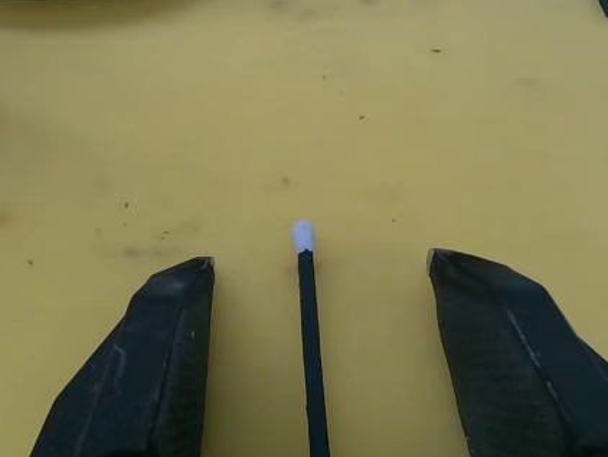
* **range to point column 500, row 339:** 7.5 cm
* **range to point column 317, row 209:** 11.3 cm
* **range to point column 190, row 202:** 11.2 cm
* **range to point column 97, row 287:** 9.8 cm
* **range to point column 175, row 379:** 6.6 cm
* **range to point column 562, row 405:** 6.3 cm
